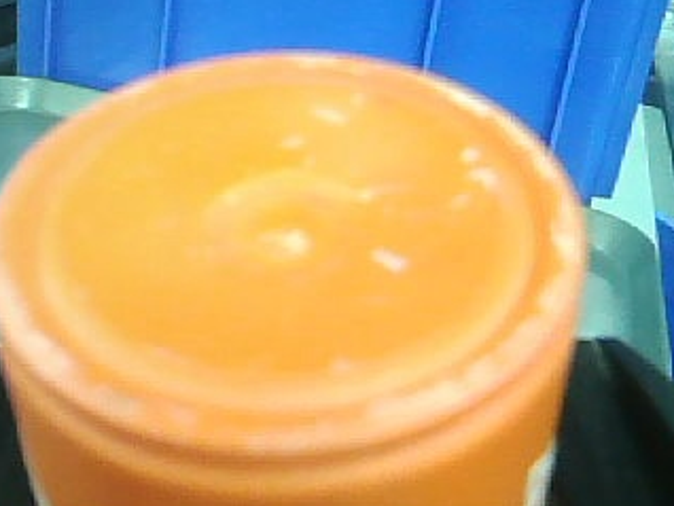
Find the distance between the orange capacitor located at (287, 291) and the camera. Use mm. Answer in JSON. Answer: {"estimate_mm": 78}
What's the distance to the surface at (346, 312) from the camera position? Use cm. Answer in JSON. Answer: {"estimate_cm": 7.6}
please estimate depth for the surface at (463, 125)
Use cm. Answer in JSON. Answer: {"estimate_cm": 9.2}
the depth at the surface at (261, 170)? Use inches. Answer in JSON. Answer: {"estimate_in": 3.4}
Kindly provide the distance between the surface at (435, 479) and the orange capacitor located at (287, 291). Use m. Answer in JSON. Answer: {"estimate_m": 0.016}
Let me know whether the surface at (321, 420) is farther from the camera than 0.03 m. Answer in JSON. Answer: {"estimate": true}
